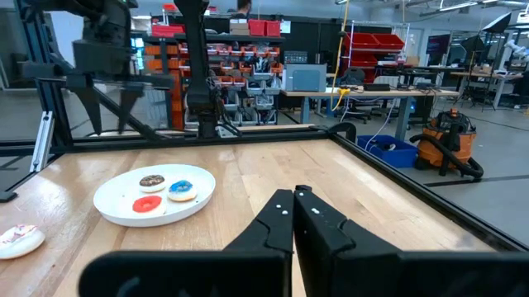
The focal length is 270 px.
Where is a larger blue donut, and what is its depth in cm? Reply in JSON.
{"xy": [183, 186], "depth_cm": 45.9}
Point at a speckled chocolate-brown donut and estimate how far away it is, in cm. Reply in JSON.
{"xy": [153, 180], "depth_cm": 48.8}
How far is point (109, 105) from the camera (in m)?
0.628
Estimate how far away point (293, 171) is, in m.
0.576
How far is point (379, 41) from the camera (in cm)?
295.8
